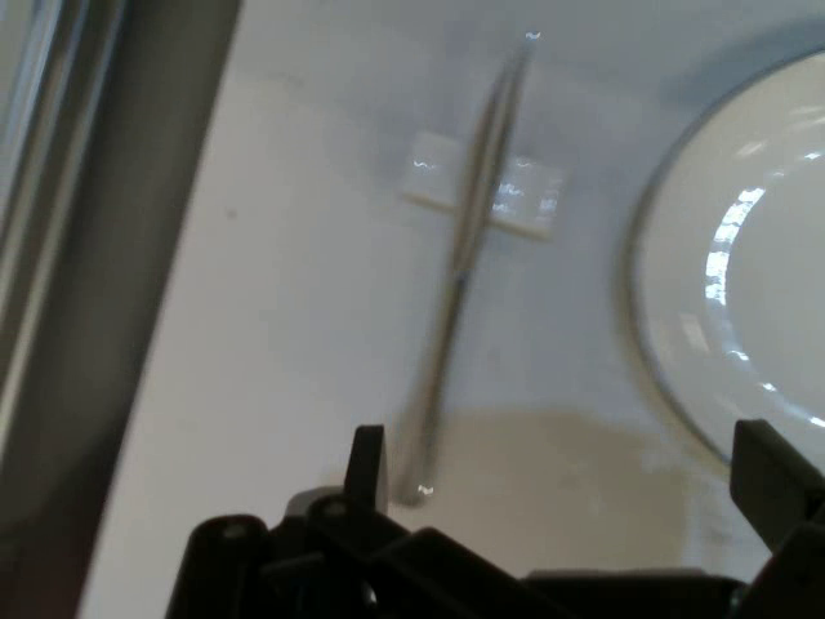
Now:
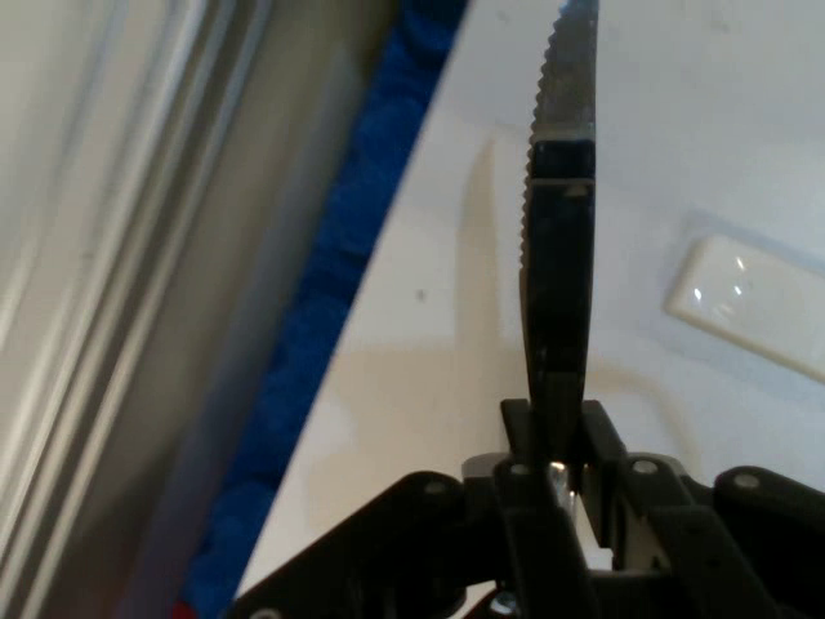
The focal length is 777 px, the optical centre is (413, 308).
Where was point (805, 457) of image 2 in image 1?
[510, 294]
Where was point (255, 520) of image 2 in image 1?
hidden
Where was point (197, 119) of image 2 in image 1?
[61, 107]
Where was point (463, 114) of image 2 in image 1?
[247, 70]
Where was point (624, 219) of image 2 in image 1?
[369, 134]
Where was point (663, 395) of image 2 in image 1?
[409, 264]
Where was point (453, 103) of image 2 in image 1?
[238, 63]
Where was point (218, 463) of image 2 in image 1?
hidden
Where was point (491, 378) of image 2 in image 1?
[287, 272]
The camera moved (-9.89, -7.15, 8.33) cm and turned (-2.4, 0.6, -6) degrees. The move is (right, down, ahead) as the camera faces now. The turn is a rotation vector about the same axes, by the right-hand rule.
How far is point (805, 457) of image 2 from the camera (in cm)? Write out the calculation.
In image 1: (510, 294)
Lens distortion: small
With the camera's turn undone = (510, 294) rotated by (2.4, -0.6, 6) degrees = (505, 271)
Disparity in x = 505 - 805 = -300 px
Pixels from centre = 505 - 413 = 92 px
Depth = (focal length * move right - pixels from centre * move ahead) / disparity = (777 * (-9.89) - 92 * 8.33) / (-300) = (-7684.53 - 766.36) / (-300) = -8450.89 / (-300) = 28.2 cm
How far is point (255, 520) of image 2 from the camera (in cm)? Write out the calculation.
In image 1: hidden, so can't triangulate
Depth ~ 61.3 cm
